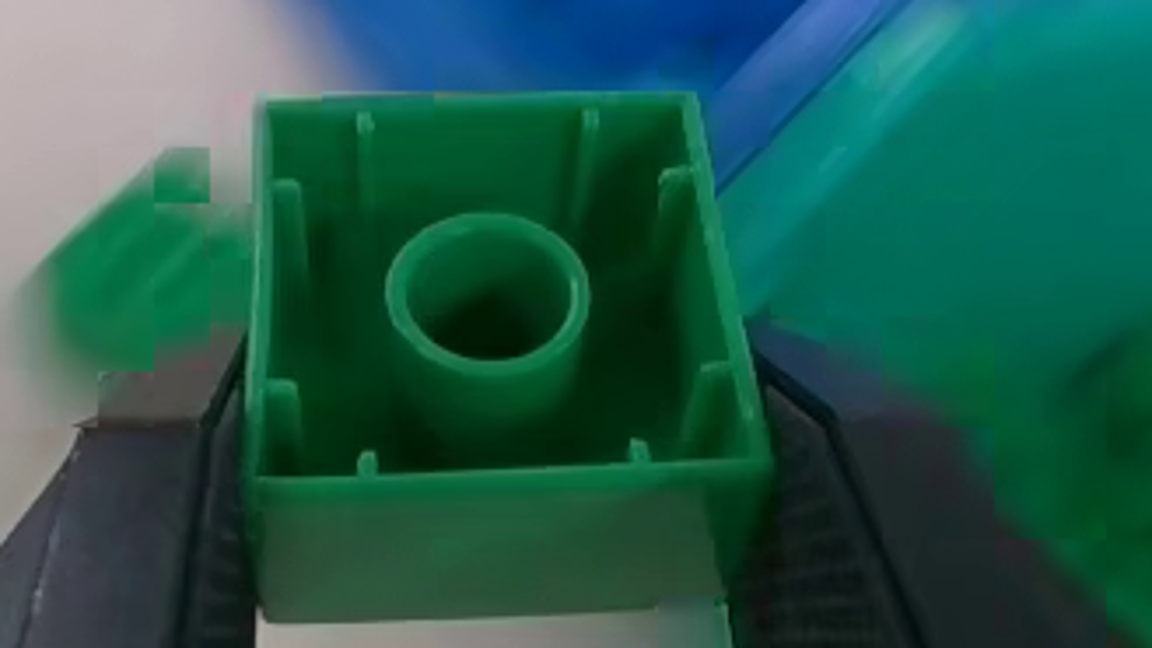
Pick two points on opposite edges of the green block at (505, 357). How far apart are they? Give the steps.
Actual span ≈ 3.5 cm
Opposite edges: (502, 100), (510, 615)
Span in pixels = √((510 − 502)² + (615 − 100)²) = 515 px
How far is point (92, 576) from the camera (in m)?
0.067
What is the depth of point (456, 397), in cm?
8.9
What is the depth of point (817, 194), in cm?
16.0
